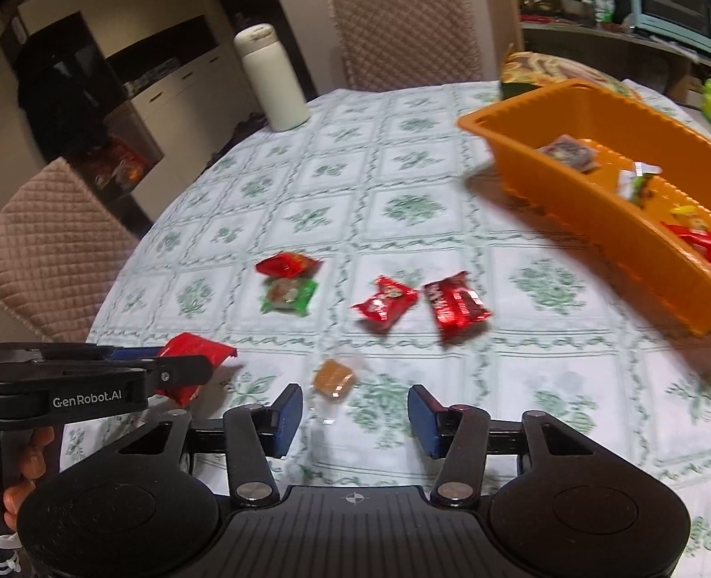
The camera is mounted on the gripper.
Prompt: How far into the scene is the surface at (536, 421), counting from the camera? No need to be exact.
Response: 8 cm

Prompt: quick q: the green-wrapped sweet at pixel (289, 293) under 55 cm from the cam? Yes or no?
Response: Yes

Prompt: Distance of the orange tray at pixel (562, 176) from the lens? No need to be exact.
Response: 19 cm

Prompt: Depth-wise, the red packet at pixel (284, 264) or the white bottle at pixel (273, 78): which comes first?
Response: The red packet

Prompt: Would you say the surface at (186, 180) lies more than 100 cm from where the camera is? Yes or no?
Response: Yes

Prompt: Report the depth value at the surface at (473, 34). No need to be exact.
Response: 78 cm

